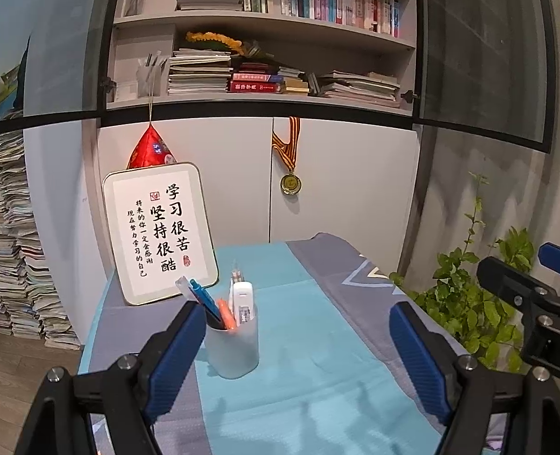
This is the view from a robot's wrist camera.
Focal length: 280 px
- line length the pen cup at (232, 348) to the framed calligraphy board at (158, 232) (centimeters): 27
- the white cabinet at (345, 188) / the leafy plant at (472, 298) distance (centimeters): 53
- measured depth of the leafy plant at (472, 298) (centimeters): 64
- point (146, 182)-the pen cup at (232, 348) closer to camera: pen cup at (232, 348)
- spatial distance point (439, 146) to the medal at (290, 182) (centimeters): 58
